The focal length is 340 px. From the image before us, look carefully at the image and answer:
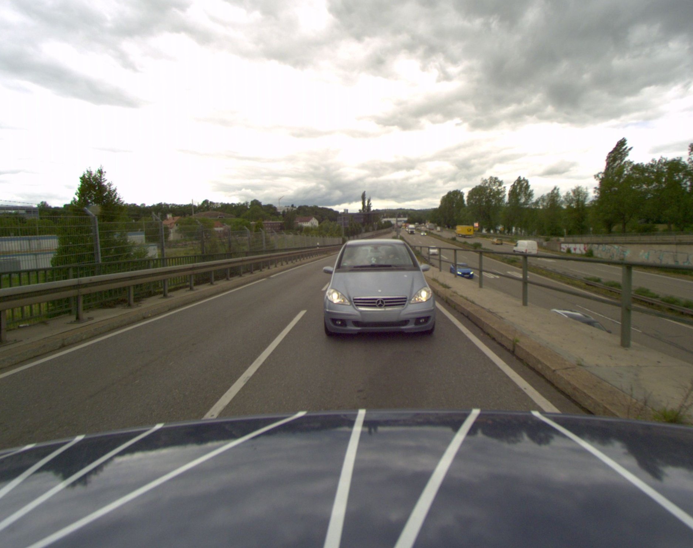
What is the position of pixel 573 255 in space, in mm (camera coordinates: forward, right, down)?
(53078, 36922, -3166)

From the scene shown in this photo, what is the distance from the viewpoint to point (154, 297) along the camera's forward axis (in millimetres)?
9973

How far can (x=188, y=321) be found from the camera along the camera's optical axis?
7.68m

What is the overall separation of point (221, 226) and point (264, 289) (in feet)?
15.7

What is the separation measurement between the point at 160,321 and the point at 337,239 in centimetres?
4844

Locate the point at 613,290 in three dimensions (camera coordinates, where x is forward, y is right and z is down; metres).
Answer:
(26.59, 21.60, 1.28)

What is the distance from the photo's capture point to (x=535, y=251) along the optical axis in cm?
5262

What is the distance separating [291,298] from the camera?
10.2m

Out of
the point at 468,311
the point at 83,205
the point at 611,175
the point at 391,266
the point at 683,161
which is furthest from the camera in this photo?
the point at 611,175

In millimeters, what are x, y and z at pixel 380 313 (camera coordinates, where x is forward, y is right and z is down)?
(5059, 512, 560)

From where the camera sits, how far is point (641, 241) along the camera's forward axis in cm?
4087

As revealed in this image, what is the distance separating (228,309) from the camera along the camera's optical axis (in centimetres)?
889

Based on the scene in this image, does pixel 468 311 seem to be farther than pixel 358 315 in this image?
Yes

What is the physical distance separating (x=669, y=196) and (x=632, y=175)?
6.66 metres

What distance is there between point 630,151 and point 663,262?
37415 mm

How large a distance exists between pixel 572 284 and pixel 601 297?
5.01 meters

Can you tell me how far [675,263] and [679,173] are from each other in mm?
27938

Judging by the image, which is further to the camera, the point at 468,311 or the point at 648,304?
the point at 648,304

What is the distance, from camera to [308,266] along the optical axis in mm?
22509

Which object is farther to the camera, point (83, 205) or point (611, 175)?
point (611, 175)

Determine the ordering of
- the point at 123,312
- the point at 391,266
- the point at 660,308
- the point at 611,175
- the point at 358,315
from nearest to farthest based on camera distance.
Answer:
the point at 358,315 → the point at 391,266 → the point at 123,312 → the point at 660,308 → the point at 611,175

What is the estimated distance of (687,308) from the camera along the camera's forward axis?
20.2 meters

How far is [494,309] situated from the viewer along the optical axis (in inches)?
271
